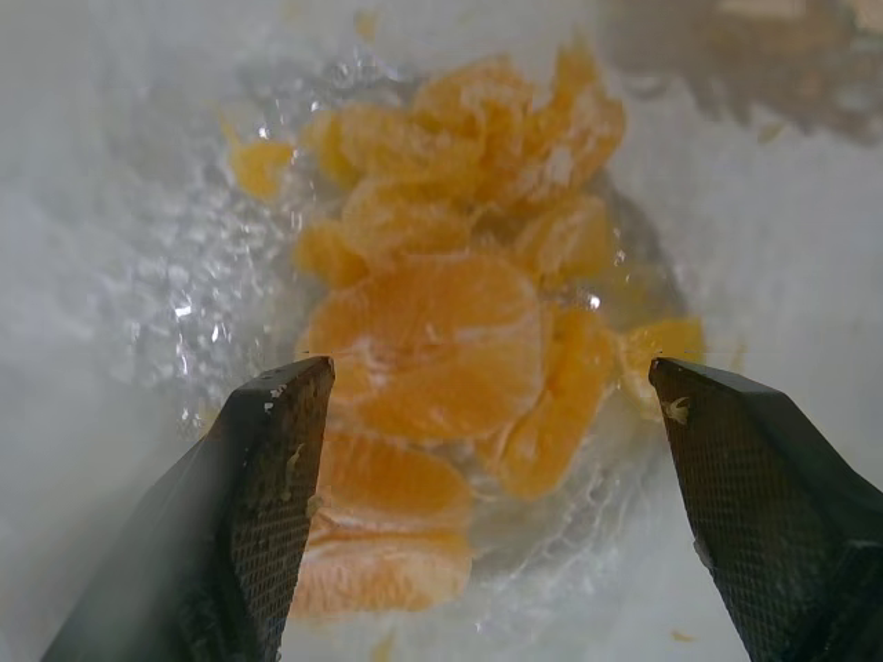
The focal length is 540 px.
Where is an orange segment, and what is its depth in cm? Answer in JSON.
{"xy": [433, 344], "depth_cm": 11.6}
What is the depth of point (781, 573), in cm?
6.5
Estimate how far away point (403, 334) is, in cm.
11.7
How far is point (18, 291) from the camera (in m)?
0.140
